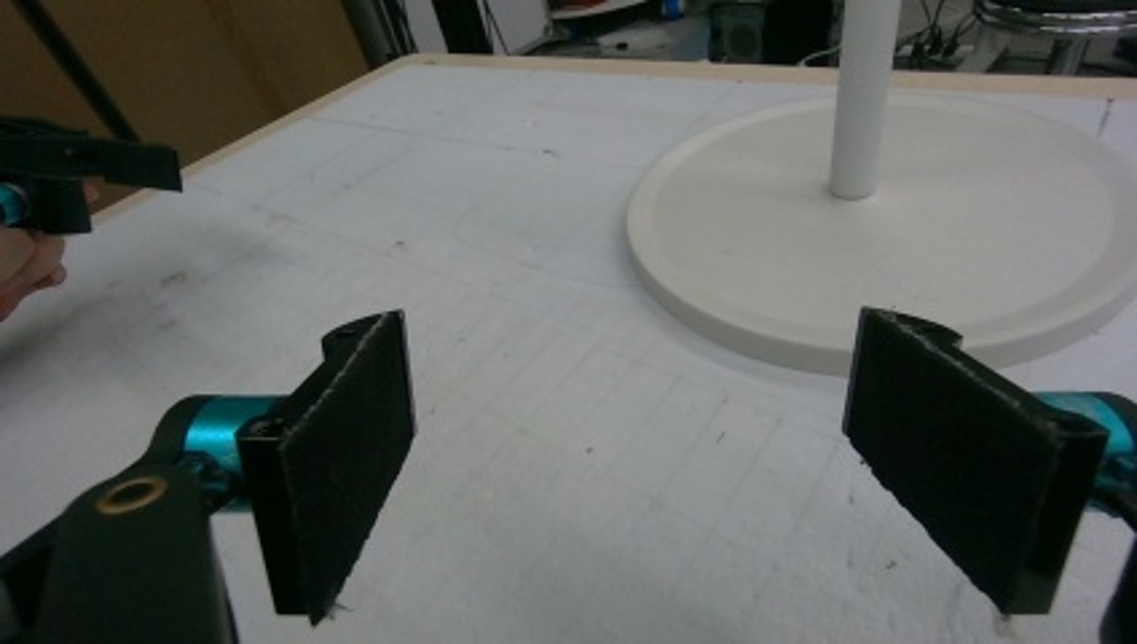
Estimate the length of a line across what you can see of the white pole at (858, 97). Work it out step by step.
True size ~ 1.9 cm
Endpoints: (837, 95), (887, 101)
Size in pixels = sqrt((887 - 837)**2 + (101 - 95)**2) = 50 px
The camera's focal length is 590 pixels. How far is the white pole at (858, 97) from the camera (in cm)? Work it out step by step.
Depth = focal length * true size / size in pixels = 590 * 1.9 / 50 = 22.4 cm
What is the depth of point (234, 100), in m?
1.75
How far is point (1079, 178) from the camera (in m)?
0.23
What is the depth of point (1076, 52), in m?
1.00
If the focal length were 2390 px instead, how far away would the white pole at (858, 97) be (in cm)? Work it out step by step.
Depth = focal length * true size / size in pixels = 2390 * 1.9 / 50 = 90.8 cm
